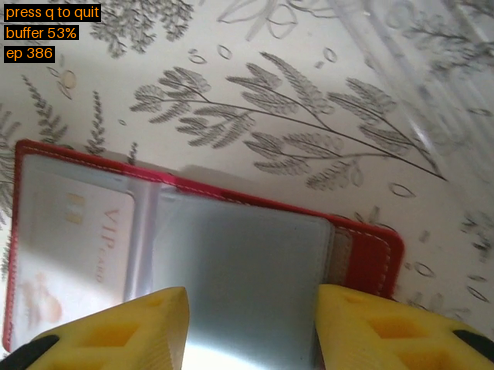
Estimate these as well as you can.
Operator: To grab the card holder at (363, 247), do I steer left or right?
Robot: Right.
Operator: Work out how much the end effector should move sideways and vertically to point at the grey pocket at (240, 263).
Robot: Left 0.4cm and up 0.8cm.
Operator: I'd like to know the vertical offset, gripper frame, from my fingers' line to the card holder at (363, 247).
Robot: Up 1.7cm.
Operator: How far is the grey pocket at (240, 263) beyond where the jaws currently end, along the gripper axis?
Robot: 0.7cm.
